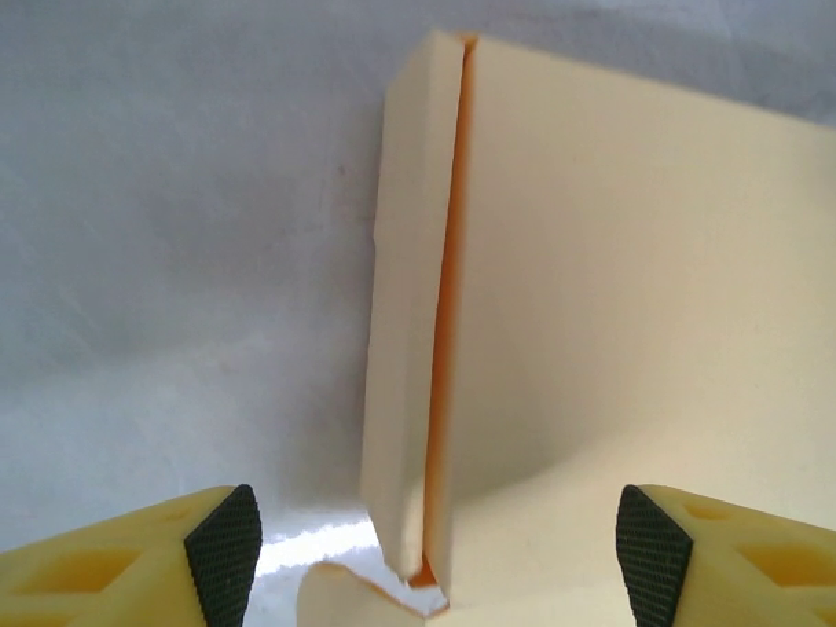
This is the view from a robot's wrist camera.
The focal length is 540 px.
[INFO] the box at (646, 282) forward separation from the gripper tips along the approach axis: 3.5 centimetres
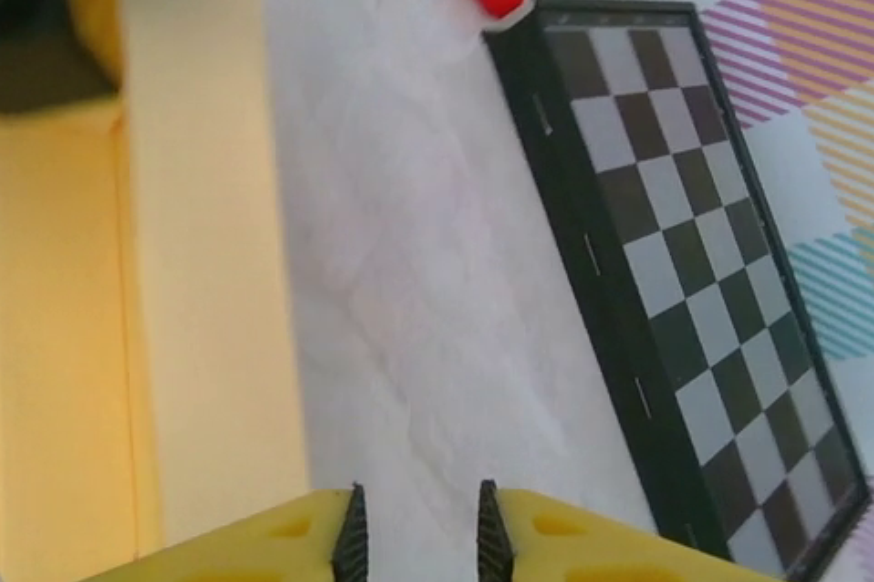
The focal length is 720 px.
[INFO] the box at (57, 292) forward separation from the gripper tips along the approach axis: 13.2 centimetres
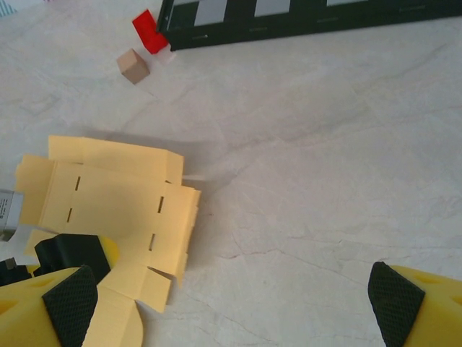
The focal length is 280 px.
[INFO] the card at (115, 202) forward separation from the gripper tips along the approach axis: 23.0 centimetres
